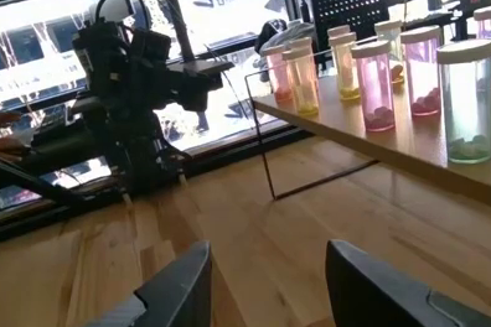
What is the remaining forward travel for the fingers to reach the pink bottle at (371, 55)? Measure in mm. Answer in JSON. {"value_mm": 198}
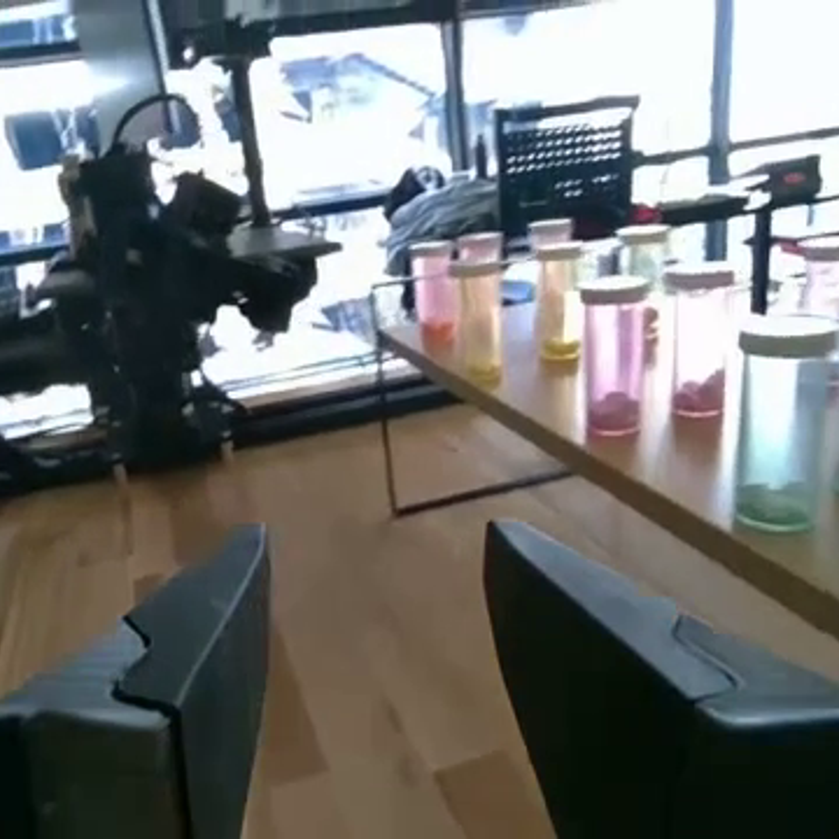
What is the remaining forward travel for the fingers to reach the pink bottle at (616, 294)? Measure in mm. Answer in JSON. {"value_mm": 195}
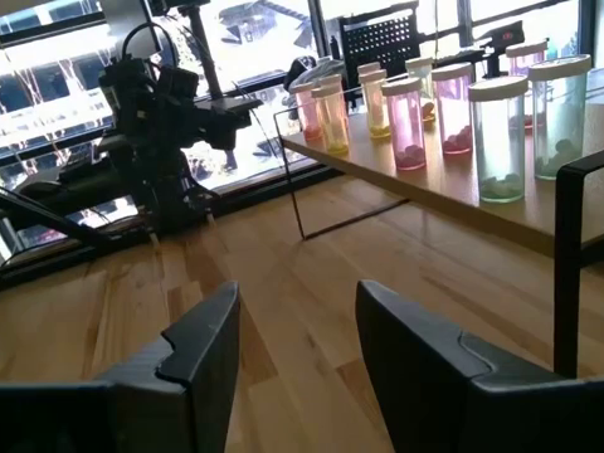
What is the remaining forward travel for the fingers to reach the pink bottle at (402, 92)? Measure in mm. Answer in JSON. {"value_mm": 198}
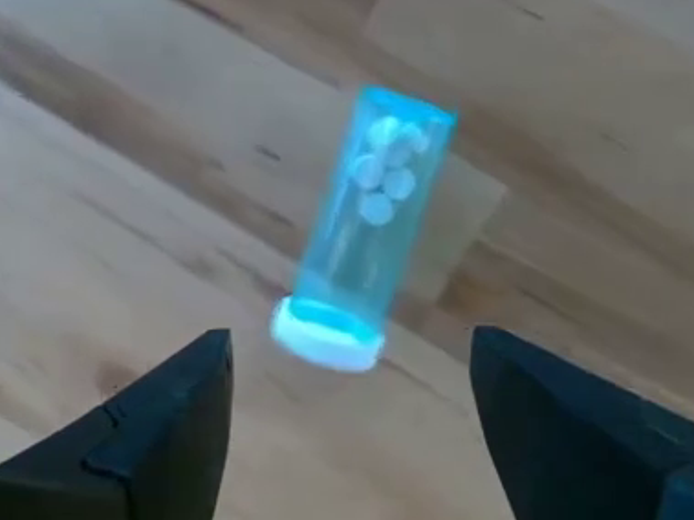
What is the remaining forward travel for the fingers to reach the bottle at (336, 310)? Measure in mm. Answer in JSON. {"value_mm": 36}
